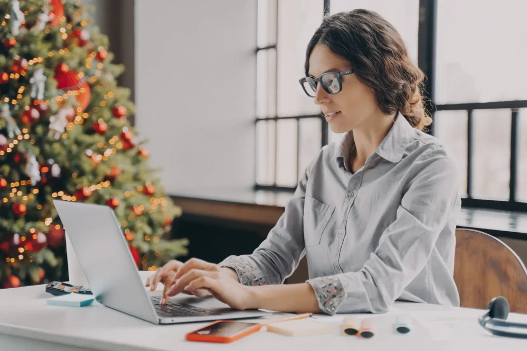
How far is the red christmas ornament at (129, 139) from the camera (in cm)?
285.0
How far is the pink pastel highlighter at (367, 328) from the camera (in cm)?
83.3
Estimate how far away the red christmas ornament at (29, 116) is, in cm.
243.4
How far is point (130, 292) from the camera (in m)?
0.928
